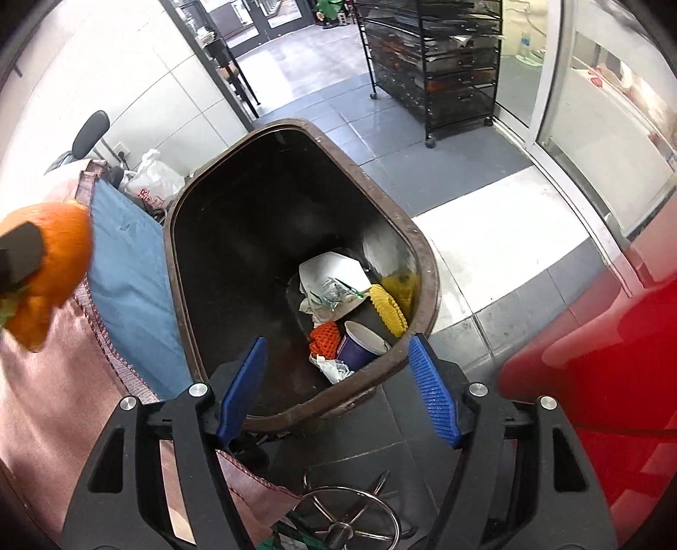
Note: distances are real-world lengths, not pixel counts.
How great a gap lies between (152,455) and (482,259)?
2.550ft

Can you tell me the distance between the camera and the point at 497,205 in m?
0.708

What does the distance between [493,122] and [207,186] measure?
1102 mm

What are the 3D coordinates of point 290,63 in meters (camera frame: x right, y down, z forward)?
(-0.484, -2.039, 1.883)

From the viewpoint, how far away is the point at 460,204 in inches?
29.27

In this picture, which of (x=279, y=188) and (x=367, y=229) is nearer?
(x=367, y=229)

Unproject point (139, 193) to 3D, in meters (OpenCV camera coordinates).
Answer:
(-0.962, -0.384, 0.932)

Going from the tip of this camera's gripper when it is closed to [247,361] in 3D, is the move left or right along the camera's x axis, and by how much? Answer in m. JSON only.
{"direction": "left", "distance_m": 0.036}

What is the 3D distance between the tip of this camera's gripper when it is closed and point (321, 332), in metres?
0.297

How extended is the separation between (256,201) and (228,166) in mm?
75

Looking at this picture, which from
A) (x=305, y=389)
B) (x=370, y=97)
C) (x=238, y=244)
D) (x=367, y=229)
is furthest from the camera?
(x=370, y=97)

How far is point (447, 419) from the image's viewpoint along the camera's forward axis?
6.6 centimetres

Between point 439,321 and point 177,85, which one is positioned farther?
point 177,85

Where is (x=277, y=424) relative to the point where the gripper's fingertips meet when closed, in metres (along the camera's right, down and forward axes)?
(-0.043, 0.063, 0.019)

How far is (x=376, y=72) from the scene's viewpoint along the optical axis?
921 millimetres

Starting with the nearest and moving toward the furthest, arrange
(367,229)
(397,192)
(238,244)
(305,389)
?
(367,229), (305,389), (238,244), (397,192)

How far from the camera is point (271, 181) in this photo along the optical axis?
334 millimetres

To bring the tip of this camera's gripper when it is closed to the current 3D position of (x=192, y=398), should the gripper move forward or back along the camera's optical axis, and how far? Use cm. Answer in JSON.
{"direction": "back", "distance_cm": 6.4}

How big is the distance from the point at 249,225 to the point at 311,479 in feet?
2.234

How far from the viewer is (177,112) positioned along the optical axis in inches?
35.06

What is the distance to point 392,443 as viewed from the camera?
0.557 meters

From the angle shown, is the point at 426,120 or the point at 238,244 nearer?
the point at 238,244

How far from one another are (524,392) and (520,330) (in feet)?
0.832

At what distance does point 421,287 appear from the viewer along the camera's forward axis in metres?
0.160

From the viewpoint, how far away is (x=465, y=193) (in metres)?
0.753

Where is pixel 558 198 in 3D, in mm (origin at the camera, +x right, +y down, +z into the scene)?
(773, -269, 653)

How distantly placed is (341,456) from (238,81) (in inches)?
76.43
